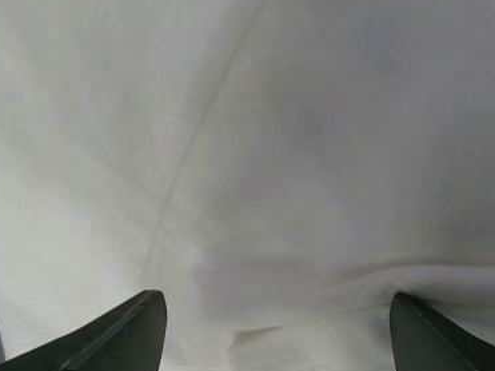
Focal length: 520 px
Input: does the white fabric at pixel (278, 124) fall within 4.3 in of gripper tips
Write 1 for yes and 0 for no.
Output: 1
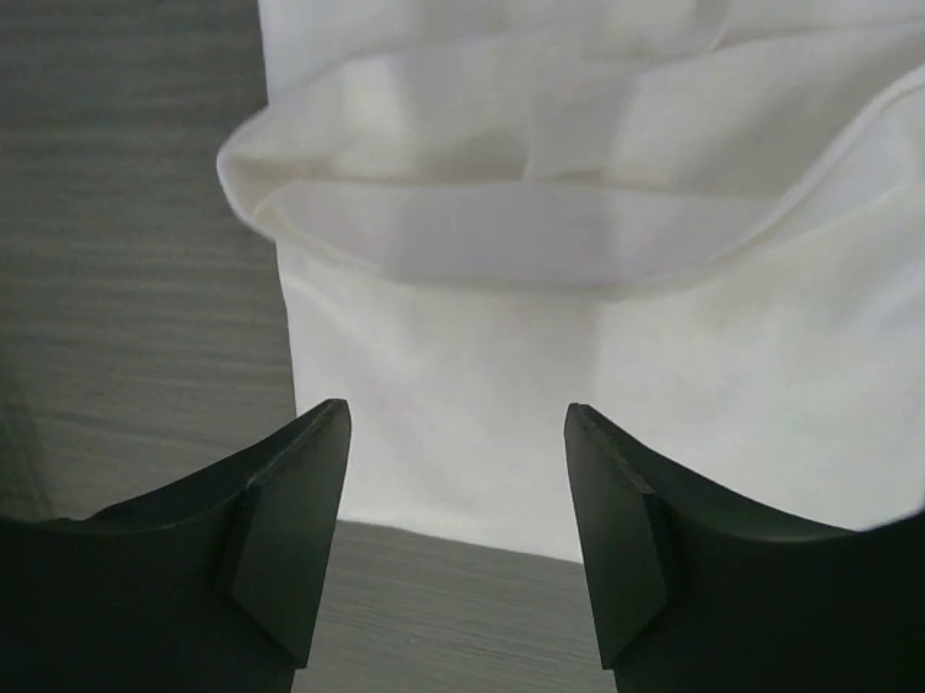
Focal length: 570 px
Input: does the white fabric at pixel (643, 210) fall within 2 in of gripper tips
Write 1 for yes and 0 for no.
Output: 0
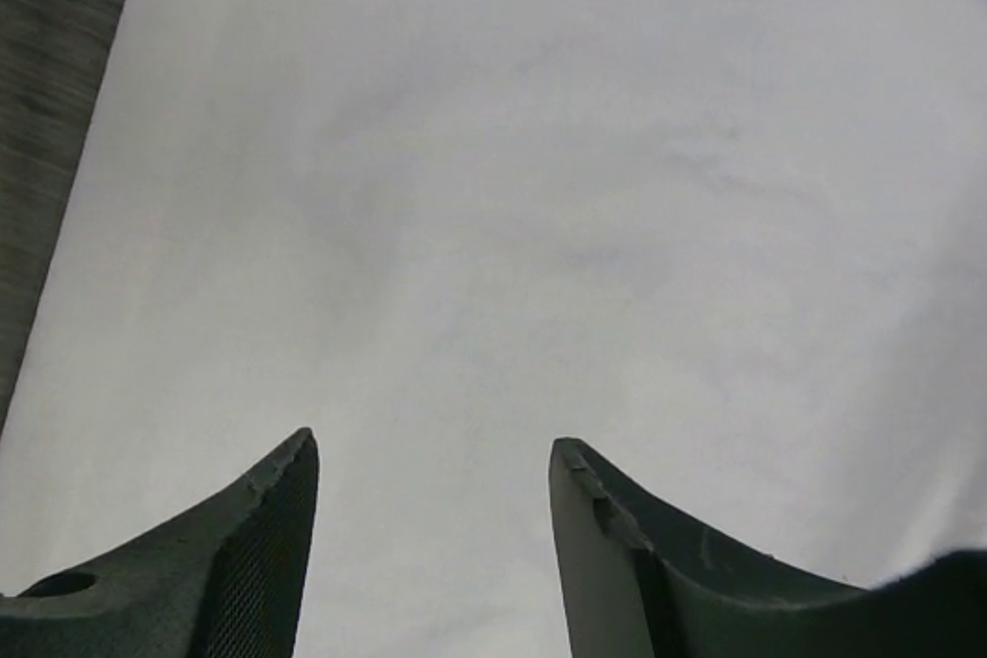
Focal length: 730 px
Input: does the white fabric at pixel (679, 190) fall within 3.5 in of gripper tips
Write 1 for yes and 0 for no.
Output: 0
